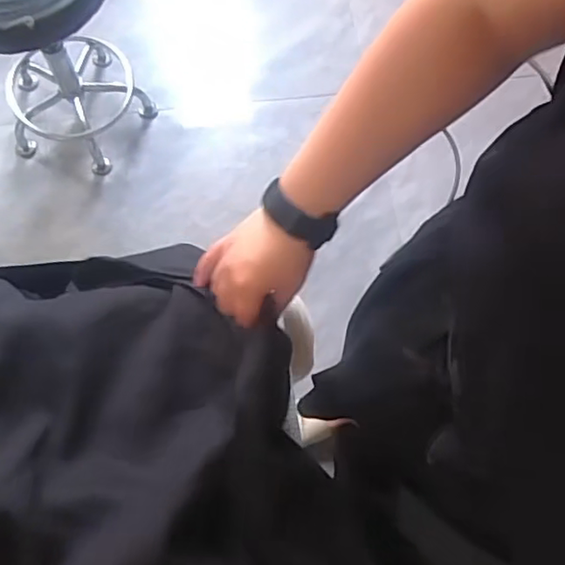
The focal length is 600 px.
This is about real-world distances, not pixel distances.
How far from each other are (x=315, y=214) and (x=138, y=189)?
3.689 feet

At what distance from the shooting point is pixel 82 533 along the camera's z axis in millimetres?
507

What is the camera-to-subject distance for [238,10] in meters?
1.75

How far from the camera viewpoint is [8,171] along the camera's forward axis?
1.54 metres

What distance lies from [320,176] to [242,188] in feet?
3.61

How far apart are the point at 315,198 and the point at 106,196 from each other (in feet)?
3.77

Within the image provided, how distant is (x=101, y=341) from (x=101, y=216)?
96.0 centimetres

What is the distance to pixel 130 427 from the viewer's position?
553 millimetres

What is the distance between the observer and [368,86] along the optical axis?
39.1 cm

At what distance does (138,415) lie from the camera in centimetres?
55.7

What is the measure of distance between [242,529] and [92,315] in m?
0.24

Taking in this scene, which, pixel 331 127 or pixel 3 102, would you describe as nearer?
pixel 331 127

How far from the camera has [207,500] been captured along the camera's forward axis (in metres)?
0.52

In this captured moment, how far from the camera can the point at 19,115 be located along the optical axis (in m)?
1.46

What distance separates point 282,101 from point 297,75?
0.288 ft

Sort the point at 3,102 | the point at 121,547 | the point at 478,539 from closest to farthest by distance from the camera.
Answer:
the point at 478,539 → the point at 121,547 → the point at 3,102

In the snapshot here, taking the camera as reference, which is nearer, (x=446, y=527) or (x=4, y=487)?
(x=446, y=527)

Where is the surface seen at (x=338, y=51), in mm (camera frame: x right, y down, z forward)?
(158, -655, 1658)

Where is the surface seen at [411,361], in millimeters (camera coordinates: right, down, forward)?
(88, 53, 412)

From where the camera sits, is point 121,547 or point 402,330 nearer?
point 402,330

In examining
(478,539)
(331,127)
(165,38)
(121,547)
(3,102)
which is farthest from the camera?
(165,38)

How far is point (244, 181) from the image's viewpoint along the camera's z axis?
5.048 ft

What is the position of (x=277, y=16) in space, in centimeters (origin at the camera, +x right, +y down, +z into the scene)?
(-1.6, -81.2, 178.1)
